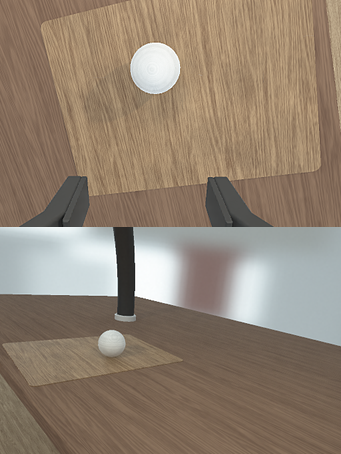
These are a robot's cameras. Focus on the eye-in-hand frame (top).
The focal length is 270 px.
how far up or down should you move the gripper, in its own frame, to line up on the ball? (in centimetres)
1.5 cm up
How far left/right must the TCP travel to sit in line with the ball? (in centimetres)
0.9 cm right
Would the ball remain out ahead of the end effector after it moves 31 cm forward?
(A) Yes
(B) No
(B)
